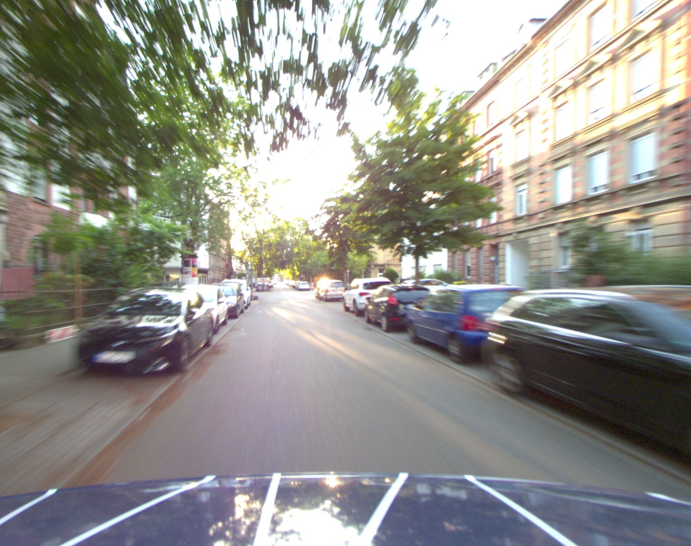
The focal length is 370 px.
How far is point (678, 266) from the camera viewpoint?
33.7ft

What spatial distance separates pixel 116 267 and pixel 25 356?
18.4 feet

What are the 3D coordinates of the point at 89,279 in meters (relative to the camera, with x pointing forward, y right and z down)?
(11.15, -8.58, 0.19)

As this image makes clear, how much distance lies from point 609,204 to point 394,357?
54.0 ft

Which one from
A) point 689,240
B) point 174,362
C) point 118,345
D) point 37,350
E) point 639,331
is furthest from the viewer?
point 689,240

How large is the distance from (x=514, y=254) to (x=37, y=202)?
28732 mm

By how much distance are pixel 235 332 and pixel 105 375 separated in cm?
711

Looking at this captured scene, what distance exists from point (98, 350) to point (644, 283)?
486 inches

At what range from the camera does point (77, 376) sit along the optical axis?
490cm

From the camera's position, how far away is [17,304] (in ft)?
24.5

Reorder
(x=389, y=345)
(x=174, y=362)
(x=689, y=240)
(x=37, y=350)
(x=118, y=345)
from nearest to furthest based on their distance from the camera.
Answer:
(x=118, y=345) < (x=174, y=362) < (x=37, y=350) < (x=389, y=345) < (x=689, y=240)

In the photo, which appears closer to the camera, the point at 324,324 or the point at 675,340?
the point at 675,340

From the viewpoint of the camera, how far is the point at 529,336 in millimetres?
5306

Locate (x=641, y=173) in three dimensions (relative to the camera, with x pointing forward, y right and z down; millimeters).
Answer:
(18789, 12198, -4187)

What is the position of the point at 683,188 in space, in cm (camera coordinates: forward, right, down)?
(1690, 1237, -312)

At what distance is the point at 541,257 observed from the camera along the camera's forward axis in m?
24.4

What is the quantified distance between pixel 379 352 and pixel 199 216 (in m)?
27.1

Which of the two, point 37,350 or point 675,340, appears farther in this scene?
point 37,350

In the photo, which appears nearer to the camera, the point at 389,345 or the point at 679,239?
the point at 389,345

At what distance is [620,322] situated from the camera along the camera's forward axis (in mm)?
4200

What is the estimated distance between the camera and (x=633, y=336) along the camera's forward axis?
3903 millimetres

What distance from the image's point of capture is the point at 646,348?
383 cm

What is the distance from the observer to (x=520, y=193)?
27.0 meters
